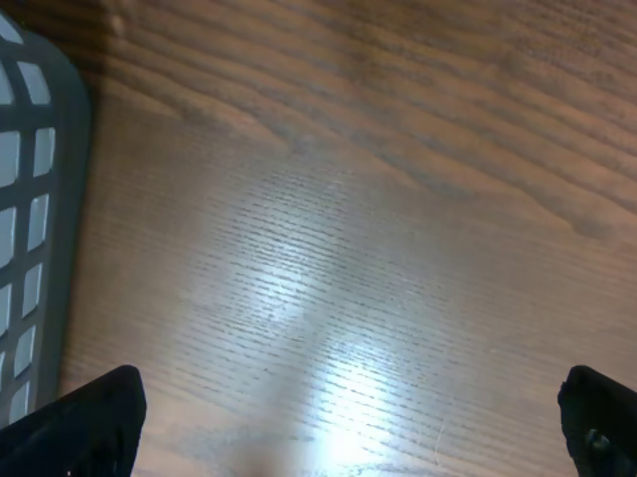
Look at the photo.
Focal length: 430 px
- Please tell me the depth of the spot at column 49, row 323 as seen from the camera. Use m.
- I'd say 0.258 metres.
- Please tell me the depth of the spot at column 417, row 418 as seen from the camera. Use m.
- I'd say 0.277 metres.
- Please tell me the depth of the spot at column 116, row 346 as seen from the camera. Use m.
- I'd say 0.291 metres.
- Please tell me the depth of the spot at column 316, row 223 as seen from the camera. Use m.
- I'd say 0.248 metres.
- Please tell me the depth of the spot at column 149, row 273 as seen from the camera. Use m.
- I'd say 0.271 metres.
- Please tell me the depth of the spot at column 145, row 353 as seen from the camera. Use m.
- I'd say 0.290 metres.
